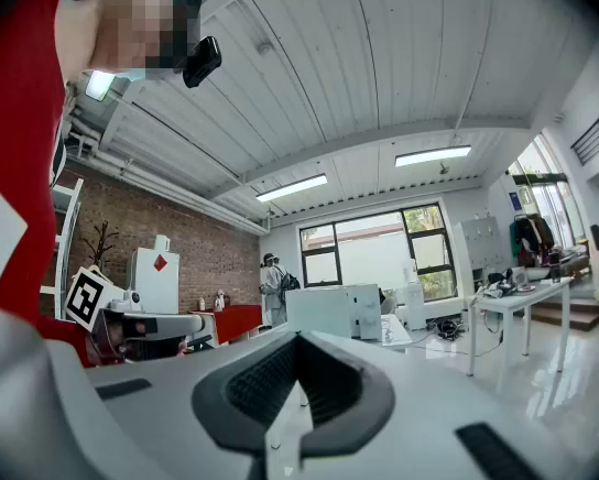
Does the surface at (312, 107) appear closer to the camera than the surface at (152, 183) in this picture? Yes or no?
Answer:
yes
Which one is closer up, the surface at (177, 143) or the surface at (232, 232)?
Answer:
The surface at (177, 143) is nearer the lens.
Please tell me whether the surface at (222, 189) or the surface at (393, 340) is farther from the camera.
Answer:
Probably the surface at (222, 189).
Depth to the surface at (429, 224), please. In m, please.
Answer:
I'd say 3.23 metres.
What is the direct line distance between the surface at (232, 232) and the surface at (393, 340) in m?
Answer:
Looks like 3.60 metres.
